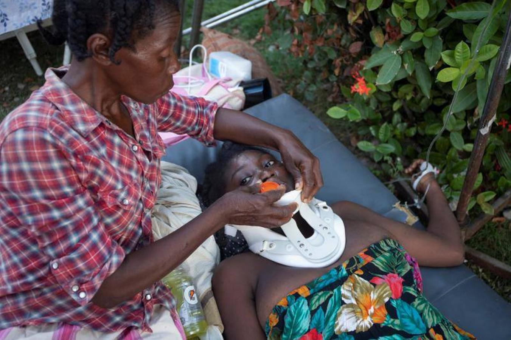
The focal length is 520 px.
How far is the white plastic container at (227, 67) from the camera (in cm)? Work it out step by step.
Edge pixels: (208, 62), (251, 68)
True size ≈ 29.5 cm
Size in pixels = √((251 − 208)² + (68 − 62)²) = 43 px
Distance = focal length × true size ÷ size in pixels = 520 × 29.5 ÷ 43 = 356.7 cm
